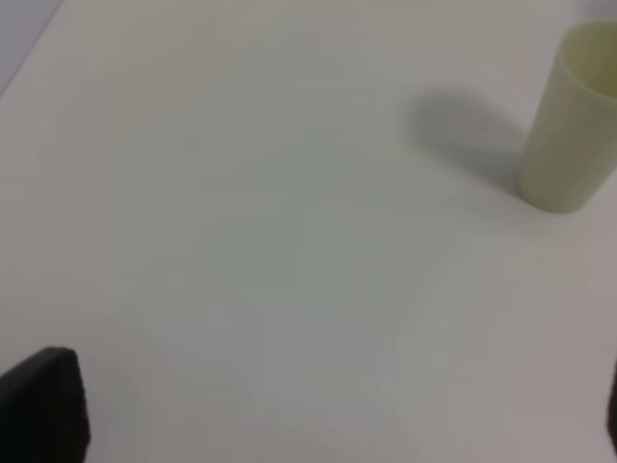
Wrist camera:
Of the spot at pixel [50, 165] and the spot at pixel [43, 278], the more distant from the viewpoint is the spot at pixel [50, 165].
The direct distance between the spot at pixel [168, 97] and the spot at pixel [50, 165] works out to 0.111m.
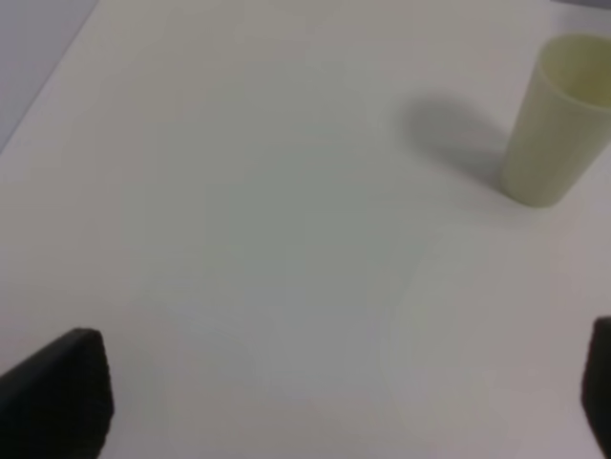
Of the spot at pixel [459, 111] and the spot at pixel [301, 197], the more distant from the viewpoint is the spot at pixel [459, 111].
The direct distance between the spot at pixel [124, 355] and the spot at pixel [33, 306] works out to 0.074m.
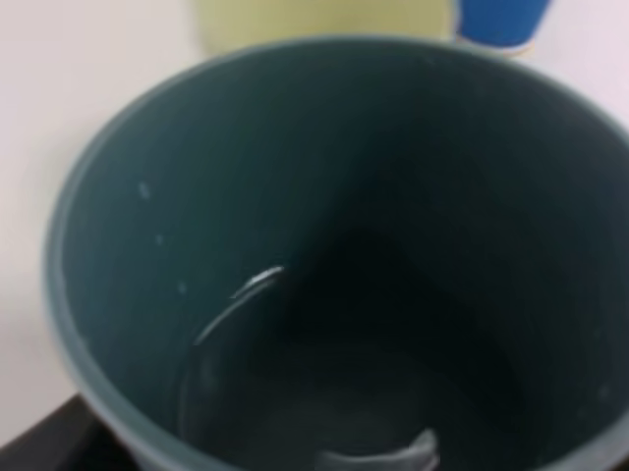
Of the spot at pixel [24, 234] and the spot at pixel [95, 65], the more distant from the viewpoint is the spot at pixel [95, 65].
The direct distance between the spot at pixel [19, 239] and the spot at pixel [24, 234] works out to 0.003m.
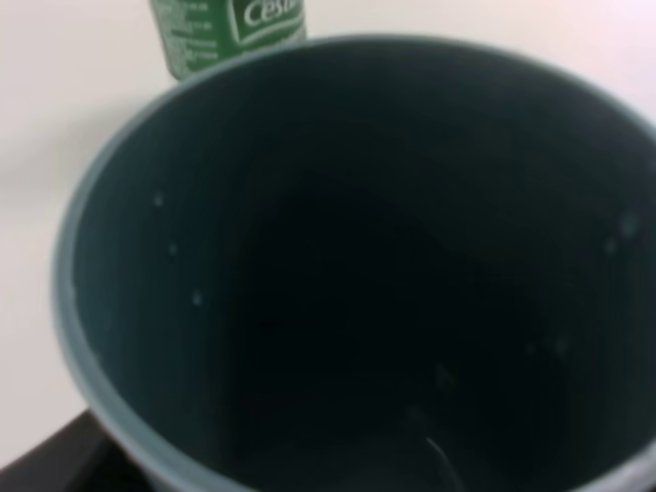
Of the spot at pixel [563, 42] and the spot at pixel [21, 302], the more distant from the viewpoint is the spot at pixel [563, 42].
The direct distance between the spot at pixel [66, 24] and the spot at pixel [563, 42] works out to 0.297m.
